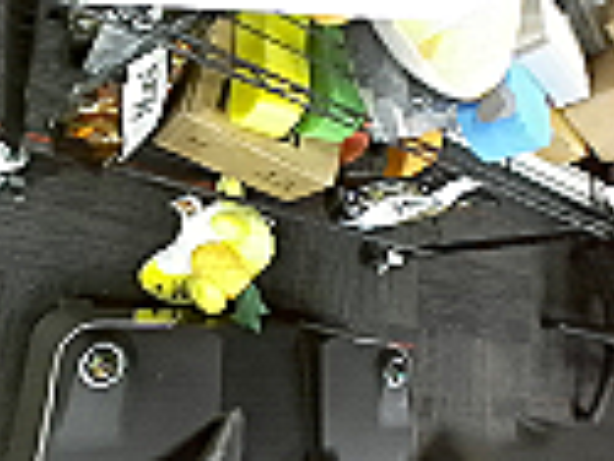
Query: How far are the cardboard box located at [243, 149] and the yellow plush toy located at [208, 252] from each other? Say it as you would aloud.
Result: nineteen centimetres
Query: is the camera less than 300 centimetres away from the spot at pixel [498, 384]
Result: yes
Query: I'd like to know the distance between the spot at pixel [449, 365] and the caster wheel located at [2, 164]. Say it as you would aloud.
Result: one hundred twenty-eight centimetres
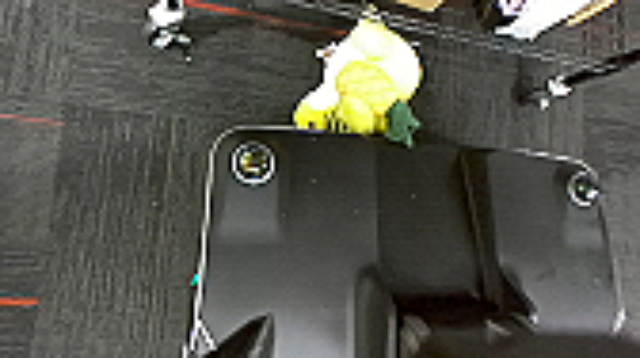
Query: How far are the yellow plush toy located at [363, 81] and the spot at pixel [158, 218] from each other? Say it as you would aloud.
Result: forty-seven centimetres
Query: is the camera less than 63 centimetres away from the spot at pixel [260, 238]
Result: yes
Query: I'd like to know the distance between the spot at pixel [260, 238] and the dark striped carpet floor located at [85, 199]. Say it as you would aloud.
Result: forty-two centimetres
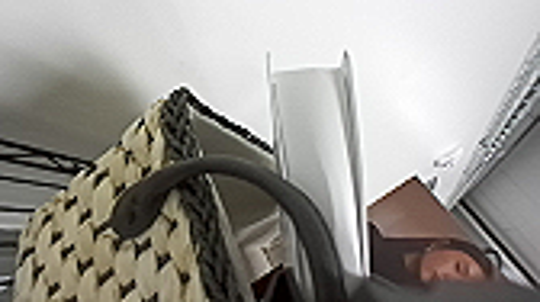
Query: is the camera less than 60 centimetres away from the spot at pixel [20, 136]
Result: yes
